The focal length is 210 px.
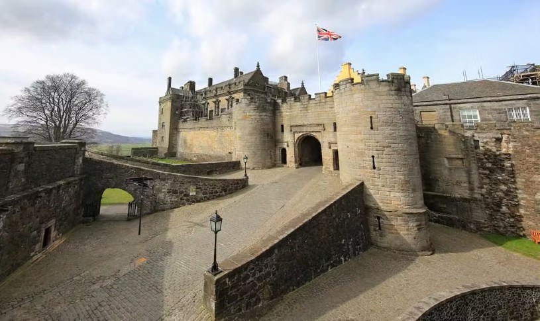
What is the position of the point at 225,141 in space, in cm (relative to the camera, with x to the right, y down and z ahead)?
(-551, -238, 2664)

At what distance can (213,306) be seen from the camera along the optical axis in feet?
17.9

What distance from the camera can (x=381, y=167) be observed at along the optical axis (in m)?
10.7

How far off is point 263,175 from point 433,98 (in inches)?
676

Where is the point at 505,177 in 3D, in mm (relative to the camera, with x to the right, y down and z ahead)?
(15654, 1099, 14250)

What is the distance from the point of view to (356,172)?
37.5 feet

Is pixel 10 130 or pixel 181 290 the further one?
pixel 10 130

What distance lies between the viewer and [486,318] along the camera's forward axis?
29.0 ft

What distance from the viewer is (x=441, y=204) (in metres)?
15.1

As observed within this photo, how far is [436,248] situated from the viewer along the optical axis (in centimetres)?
1111

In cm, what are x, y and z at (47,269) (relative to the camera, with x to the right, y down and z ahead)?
(-915, 447, 883)

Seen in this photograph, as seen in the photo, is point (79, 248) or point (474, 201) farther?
point (474, 201)

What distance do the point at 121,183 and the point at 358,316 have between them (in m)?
15.6

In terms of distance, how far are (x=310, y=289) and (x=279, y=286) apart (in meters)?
1.36

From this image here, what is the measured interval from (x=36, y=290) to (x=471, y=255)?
732 inches

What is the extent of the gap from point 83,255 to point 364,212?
44.2ft

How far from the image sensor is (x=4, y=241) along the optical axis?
8.20 metres

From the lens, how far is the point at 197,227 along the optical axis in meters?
10.9

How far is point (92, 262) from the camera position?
9.05 metres

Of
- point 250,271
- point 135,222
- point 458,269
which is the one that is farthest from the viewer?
point 135,222

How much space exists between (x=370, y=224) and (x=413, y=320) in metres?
4.95

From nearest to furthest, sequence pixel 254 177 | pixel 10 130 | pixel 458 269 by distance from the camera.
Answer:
pixel 458 269
pixel 254 177
pixel 10 130

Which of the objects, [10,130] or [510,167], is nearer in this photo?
[510,167]
